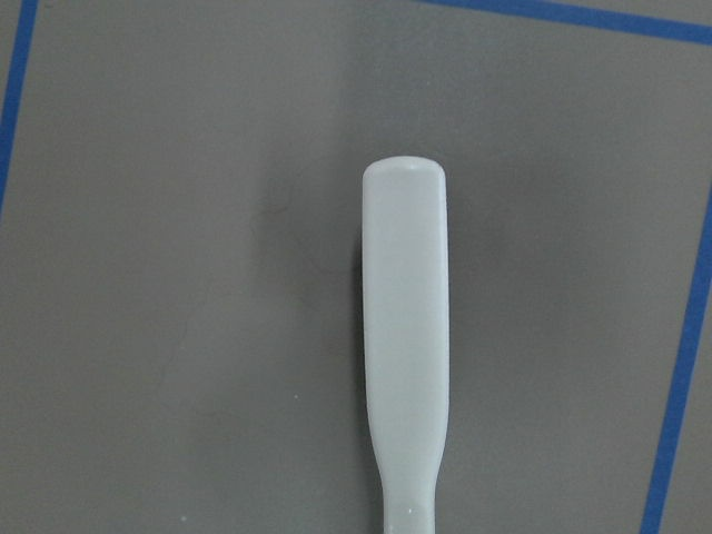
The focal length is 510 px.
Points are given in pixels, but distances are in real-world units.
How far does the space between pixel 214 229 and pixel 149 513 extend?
0.170m

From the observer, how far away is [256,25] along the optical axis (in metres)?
0.285

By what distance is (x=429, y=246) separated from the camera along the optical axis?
235mm

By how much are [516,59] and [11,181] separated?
0.963ft

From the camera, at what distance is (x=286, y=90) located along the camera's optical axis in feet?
0.936

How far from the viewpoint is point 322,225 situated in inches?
11.30

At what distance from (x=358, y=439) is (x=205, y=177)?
172 mm

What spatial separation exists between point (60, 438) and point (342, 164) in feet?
0.753

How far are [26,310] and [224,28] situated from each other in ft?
0.652

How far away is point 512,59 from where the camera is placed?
0.277 meters

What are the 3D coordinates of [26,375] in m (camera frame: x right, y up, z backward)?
(-0.194, -0.065, -0.301)

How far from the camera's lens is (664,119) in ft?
0.896

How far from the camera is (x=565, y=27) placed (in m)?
0.275

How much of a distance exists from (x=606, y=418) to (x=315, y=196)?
20.1 cm

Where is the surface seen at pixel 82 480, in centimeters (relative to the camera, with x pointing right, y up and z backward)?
(-16.1, -12.6, -30.2)

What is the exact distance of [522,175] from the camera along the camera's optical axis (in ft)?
0.915

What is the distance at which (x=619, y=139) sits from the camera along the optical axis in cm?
27.5

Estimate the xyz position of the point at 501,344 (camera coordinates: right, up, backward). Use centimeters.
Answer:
(7.9, -4.3, -28.3)
